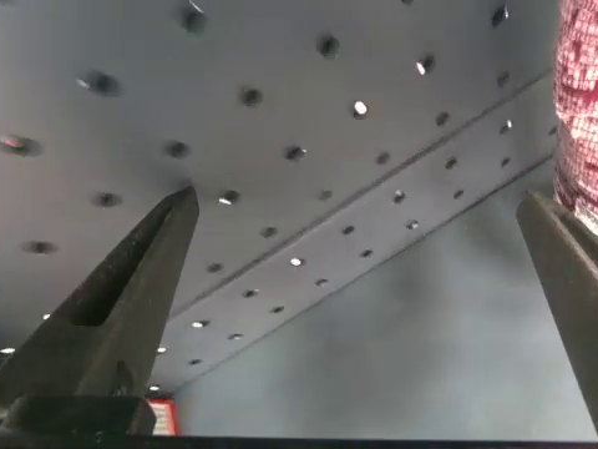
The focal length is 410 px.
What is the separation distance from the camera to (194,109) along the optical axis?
10.7 cm

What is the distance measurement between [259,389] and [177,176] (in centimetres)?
12.2

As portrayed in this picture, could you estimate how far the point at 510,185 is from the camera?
7.46 inches

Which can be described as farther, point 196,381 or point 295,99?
point 196,381

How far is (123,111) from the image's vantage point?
0.101 meters

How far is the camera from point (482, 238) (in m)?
0.186

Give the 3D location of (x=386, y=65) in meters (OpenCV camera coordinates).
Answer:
(0.025, -0.046, 0.118)

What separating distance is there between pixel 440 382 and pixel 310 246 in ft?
0.264

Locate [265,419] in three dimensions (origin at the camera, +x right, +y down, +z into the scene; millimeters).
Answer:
(-15, 91, 191)

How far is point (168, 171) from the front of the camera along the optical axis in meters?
0.118

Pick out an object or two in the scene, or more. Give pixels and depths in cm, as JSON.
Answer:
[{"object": "perforated back panel", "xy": [237, 112], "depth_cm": 11.2}, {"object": "bare shelf", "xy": [449, 337], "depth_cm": 17.6}]

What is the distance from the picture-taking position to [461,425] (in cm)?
16.2

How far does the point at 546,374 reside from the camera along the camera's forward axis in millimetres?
158

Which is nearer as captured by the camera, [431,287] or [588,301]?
[588,301]

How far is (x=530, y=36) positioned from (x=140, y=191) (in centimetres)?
13.0

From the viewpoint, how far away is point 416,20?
11.0cm

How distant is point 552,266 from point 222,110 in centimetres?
9.6

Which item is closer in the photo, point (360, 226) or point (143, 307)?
point (143, 307)
